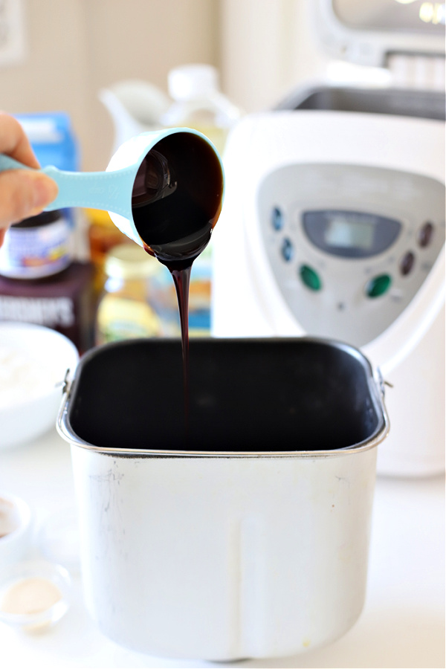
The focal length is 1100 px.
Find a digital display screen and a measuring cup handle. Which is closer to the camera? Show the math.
Digital display screen: at (350, 232), depth ~ 70.8 cm
Measuring cup handle: at (94, 189), depth ~ 55.8 cm
Comparison: 55.8 < 70.8
Answer: measuring cup handle
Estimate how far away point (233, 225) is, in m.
0.719
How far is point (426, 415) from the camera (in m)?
0.685
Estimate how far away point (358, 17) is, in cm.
76.9
